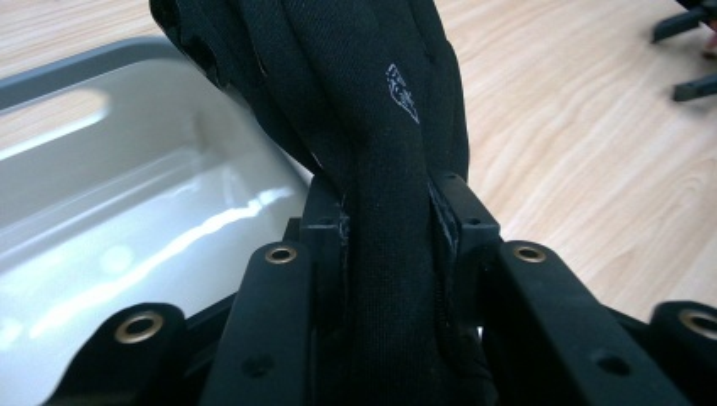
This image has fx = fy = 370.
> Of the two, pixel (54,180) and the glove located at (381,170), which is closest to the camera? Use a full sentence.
The nearer to the camera, of pixel (54,180) and the glove located at (381,170), is the glove located at (381,170).
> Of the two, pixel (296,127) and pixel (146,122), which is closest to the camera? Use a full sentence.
The nearer to the camera, of pixel (296,127) and pixel (146,122), is pixel (296,127).
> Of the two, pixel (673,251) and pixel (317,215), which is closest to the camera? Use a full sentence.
The nearer to the camera, of pixel (673,251) and pixel (317,215), is pixel (317,215).
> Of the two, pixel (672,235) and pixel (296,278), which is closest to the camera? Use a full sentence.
The nearer to the camera, of pixel (672,235) and pixel (296,278), is pixel (296,278).
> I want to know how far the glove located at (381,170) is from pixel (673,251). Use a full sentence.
The actual distance between the glove located at (381,170) and pixel (673,251) is close to 334 mm.
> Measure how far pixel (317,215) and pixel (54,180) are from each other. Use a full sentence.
From pixel (317,215) to pixel (54,180) it is 222 mm.
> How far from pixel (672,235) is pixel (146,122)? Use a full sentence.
Pixel (672,235) lies at a distance from pixel (146,122) of about 417 mm.
